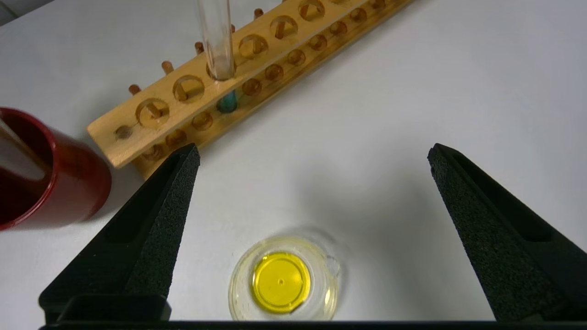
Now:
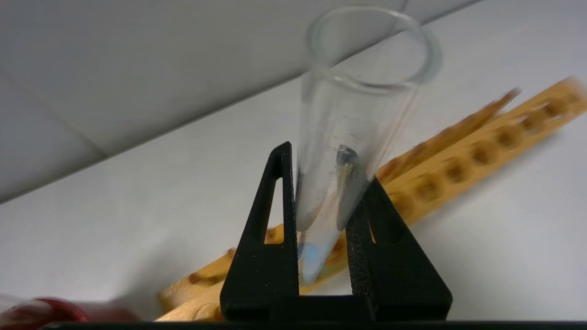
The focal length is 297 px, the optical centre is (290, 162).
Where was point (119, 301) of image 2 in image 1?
[82, 141]
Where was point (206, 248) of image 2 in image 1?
hidden
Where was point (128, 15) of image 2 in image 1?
out of view
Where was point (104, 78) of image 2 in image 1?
out of view
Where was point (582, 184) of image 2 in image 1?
[498, 16]
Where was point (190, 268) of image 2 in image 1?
hidden
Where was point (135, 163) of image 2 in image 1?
[70, 14]
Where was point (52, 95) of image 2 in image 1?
out of view
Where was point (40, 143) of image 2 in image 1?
out of view
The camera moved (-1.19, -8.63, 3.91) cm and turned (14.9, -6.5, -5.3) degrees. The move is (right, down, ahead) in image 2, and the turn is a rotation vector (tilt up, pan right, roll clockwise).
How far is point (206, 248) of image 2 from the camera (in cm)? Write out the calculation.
Match in image 1: hidden, so can't triangulate
Depth ≈ 28.3 cm
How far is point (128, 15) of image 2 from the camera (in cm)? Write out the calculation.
Match in image 1: out of view, so can't triangulate
Depth ≈ 21.8 cm
